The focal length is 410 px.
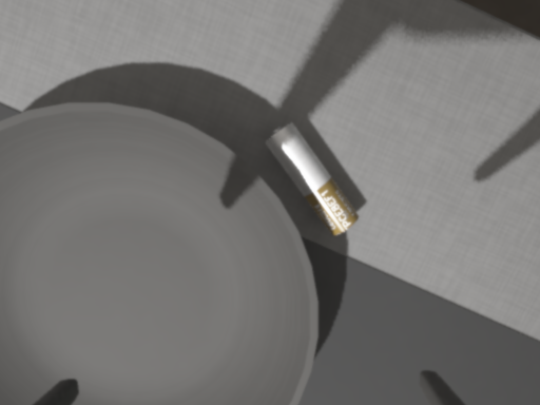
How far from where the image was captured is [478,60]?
0.175 m

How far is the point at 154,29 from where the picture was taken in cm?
17.8

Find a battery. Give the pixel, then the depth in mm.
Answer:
[312, 178], 170 mm

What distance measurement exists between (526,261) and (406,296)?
0.191 ft

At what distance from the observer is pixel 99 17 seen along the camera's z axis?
0.178 metres

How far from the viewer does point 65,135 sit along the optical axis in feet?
0.531

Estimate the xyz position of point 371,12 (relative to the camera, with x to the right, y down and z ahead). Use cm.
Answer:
(4.3, -8.0, 17.4)

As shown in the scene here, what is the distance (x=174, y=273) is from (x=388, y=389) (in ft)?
0.381

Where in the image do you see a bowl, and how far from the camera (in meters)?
[122,289], 0.188 meters

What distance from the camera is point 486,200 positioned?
18.3 cm

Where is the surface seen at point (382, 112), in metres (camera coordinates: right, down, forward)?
(0.049, -0.039, 0.179)

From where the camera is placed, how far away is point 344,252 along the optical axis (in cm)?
18.8

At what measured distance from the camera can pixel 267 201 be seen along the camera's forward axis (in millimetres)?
156

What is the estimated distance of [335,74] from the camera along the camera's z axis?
178mm

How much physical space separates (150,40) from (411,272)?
0.155 metres
